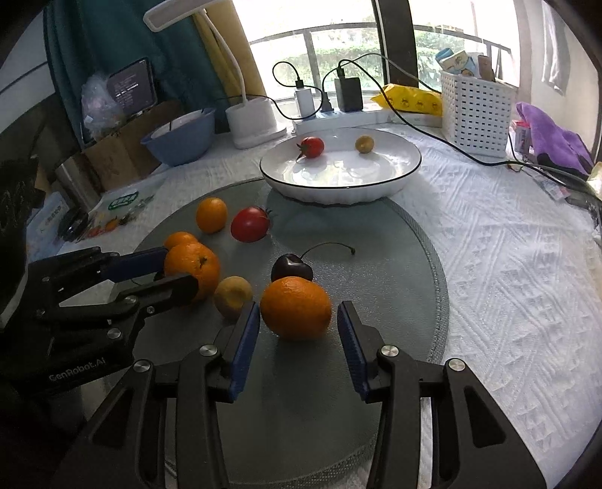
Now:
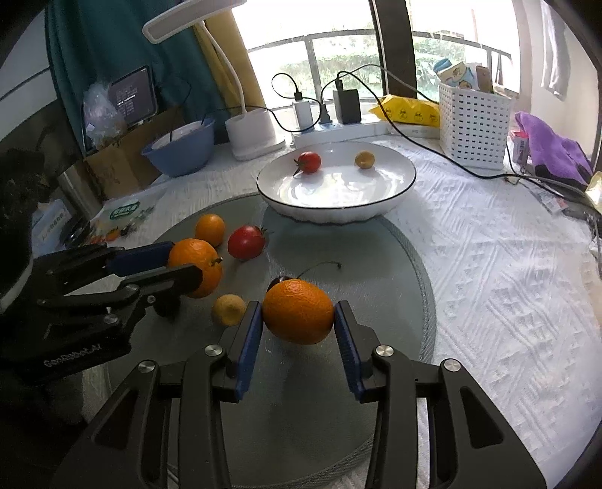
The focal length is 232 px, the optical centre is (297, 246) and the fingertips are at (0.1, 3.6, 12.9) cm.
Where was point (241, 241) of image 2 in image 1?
[244, 223]
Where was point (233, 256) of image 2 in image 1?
[236, 239]
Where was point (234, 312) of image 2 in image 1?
[239, 293]
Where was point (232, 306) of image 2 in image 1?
[237, 288]
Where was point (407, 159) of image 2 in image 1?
[412, 144]
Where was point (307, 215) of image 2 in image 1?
[312, 196]
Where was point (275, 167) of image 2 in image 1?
[277, 152]
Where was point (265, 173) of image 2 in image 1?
[268, 158]
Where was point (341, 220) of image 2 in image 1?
[347, 201]
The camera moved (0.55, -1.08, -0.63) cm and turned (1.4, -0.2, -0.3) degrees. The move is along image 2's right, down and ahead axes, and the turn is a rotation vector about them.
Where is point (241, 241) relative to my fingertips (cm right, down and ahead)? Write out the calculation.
Same point in image 1: (244, 223)
Lens distortion: small
Corrected for the turn = (244, 223) rotated by (-1.4, 0.2, 0.3) degrees = (245, 228)
Parallax in y = 228 - 241 = -13 px
Pixels from centre = 228 - 246 = -18 px
Depth = (focal length × move down - pixels from centre × move ahead) / parallax = (232 × (-1.08) - (-18) × (-0.63)) / (-13) = (-250.56 - 11.34) / (-13) = -261.9 / (-13) = 20.1 cm
Right of the camera = (x - centre x) × depth / focal length = (241 - 297) × 20.1 / 232 = -4.9 cm
Down from the camera = (y - centre y) × depth / focal length = (241 - 246) × 20.1 / 232 = -0.4 cm
From the fingertips = (right, down, depth) - fingertips = (-4.9, -0.4, 20.1) - (0.1, 3.6, 12.9) = (-5.0, -4.0, 7.2) cm
If I closed now, would that point be between the fingertips? no
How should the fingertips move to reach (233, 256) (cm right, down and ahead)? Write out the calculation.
Same point in image 1: (236, 239)
Lens distortion: small
Corrected for the turn = (236, 239) rotated by (-1.4, 0.2, 0.3) degrees = (237, 244)
Parallax in y = 244 - 256 = -12 px
Pixels from centre = 244 - 246 = -2 px
Depth = (focal length × move down - pixels from centre × move ahead) / parallax = (232 × (-1.08) - (-2) × (-0.63)) / (-12) = (-250.56 - 1.26) / (-12) = -251.82 / (-12) = 21.0 cm
Right of the camera ≈ -6.0 cm
Down from the camera ≈ 1.0 cm
From the fingertips = (right, down, depth) - fingertips = (-6.0, 1.0, 21.0) - (0.1, 3.6, 12.9) = (-6.1, -2.6, 8.1) cm
If I closed now, would that point be between the fingertips? no
